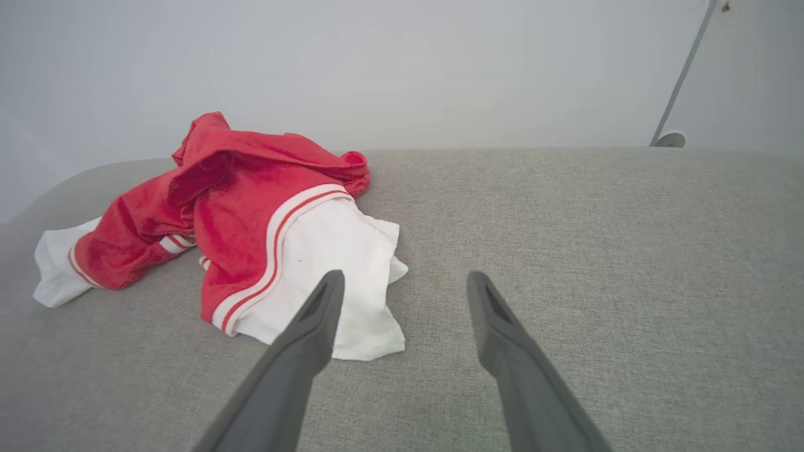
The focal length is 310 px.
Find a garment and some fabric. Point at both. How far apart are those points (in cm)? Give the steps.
Garment: pixel (252, 201), depth ≈ 22.9 cm
Fabric: pixel (635, 243), depth ≈ 22.5 cm
Difference in the image plane ≈ 28.1 cm
Depth difference = 22.9 - 22.5 = 0.4 cm
Distance = √(difference in the image plane² + depth difference²) = √(28.1² + 0.4²) = 28.1 cm
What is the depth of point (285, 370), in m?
0.071
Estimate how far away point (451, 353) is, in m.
0.187
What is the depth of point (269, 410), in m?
0.063
